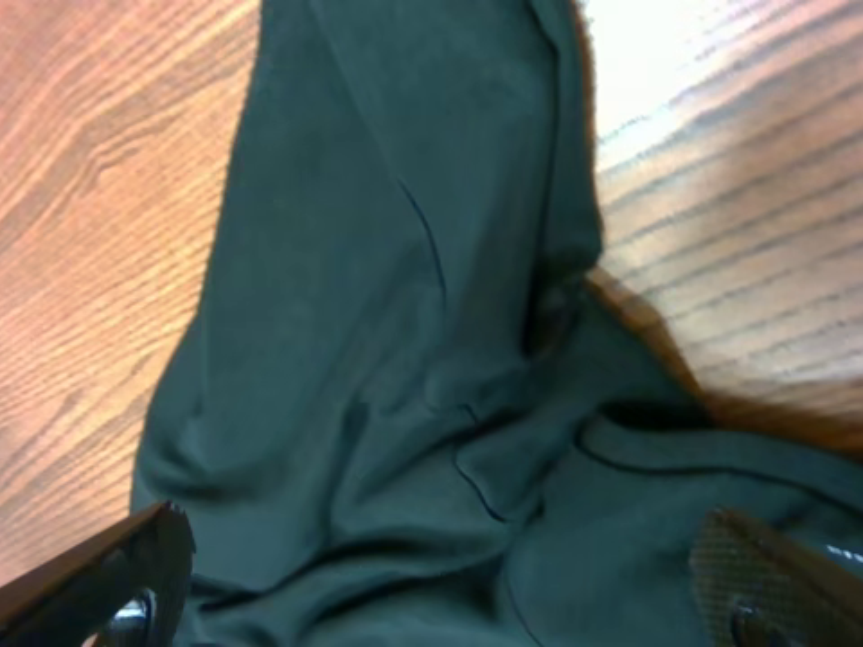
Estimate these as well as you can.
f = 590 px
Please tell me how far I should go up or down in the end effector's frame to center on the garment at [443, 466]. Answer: Move the gripper 8.0 centimeters down.
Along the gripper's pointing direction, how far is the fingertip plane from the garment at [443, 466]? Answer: Something like 11.9 centimeters.
